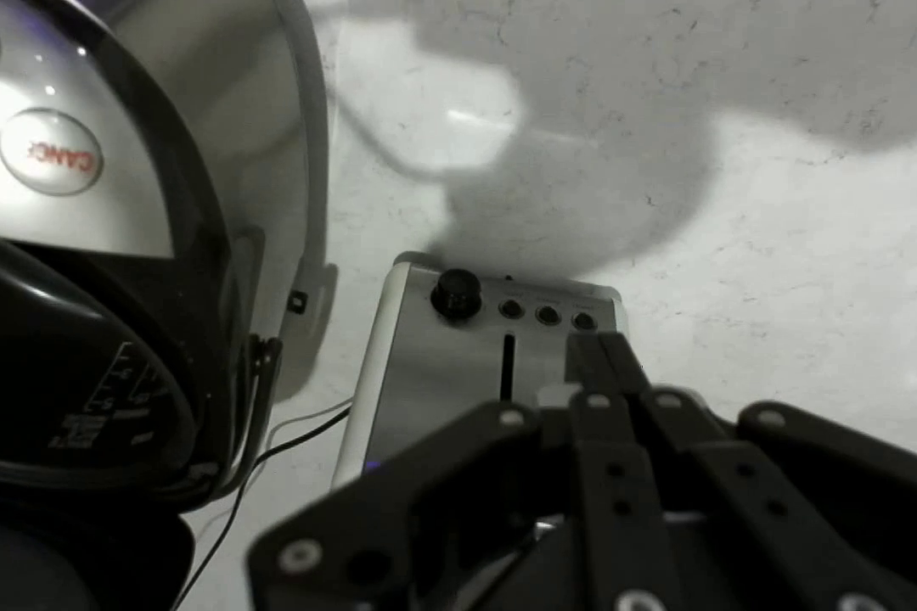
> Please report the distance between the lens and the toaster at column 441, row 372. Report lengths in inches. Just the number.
13.0
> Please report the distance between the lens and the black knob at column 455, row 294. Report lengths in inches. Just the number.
13.7
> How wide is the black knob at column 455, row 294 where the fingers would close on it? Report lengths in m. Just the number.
0.029
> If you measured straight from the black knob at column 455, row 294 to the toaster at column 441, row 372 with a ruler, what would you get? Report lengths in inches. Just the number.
1.8
